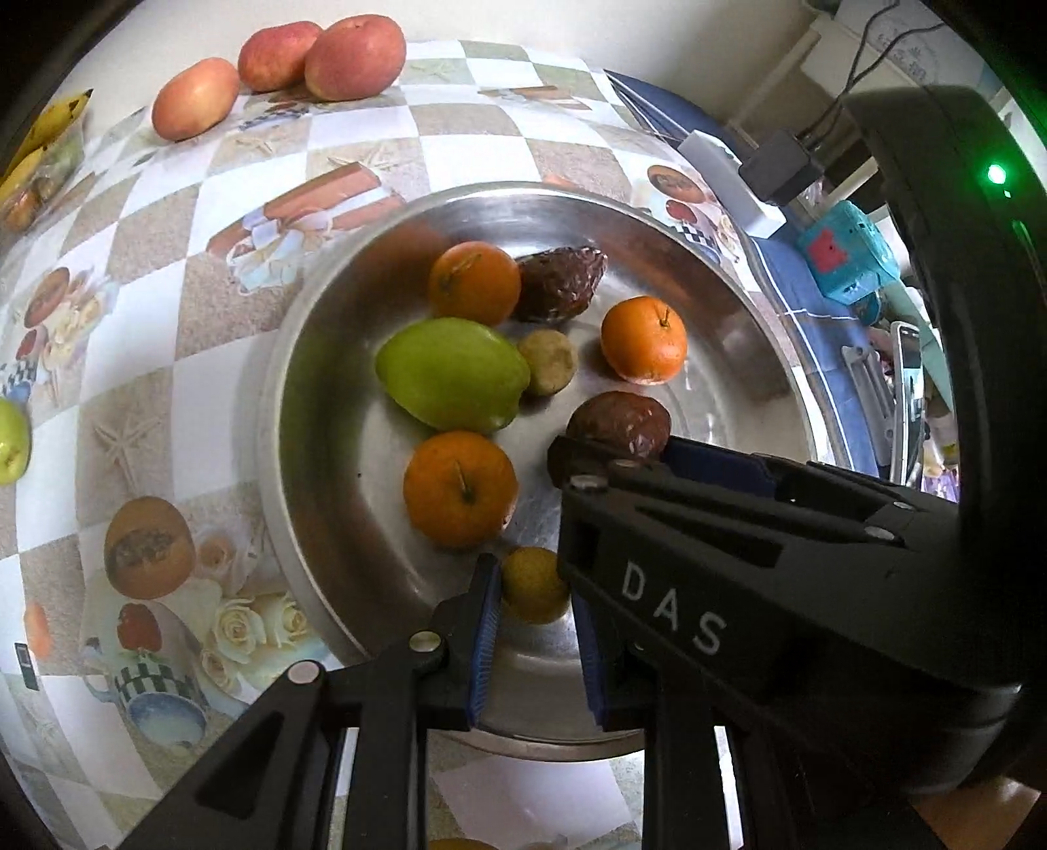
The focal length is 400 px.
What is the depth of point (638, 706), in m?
0.061
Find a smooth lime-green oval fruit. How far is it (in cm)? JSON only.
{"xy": [452, 373], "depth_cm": 12.3}
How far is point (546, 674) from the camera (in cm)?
13.2
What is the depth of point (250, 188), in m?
0.140
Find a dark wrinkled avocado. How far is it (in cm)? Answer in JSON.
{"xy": [557, 282], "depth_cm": 15.0}
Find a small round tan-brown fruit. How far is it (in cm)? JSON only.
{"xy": [550, 355], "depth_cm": 14.6}
